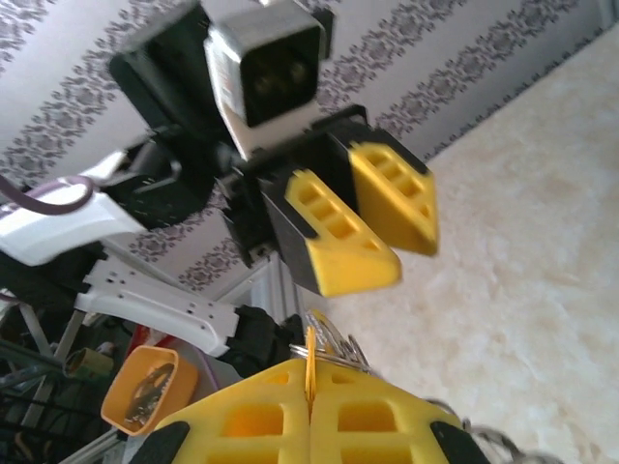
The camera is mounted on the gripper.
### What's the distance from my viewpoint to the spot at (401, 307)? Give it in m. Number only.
0.558

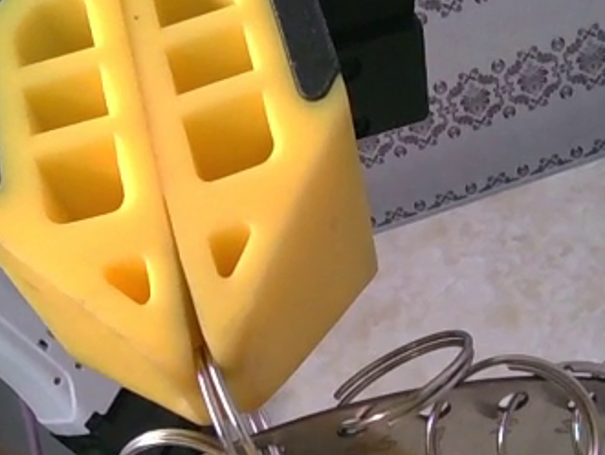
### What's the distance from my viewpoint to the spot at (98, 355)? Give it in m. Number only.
0.096

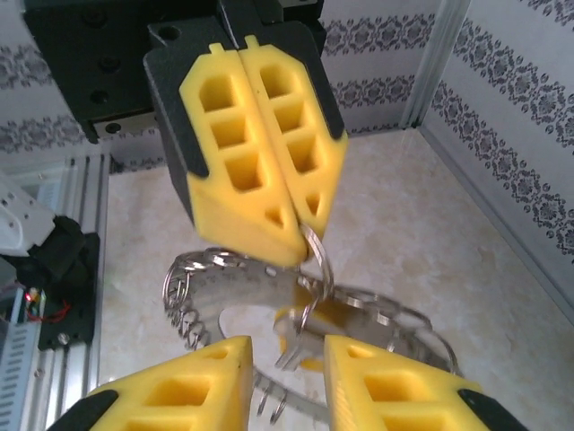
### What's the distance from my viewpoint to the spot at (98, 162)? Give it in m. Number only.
0.740

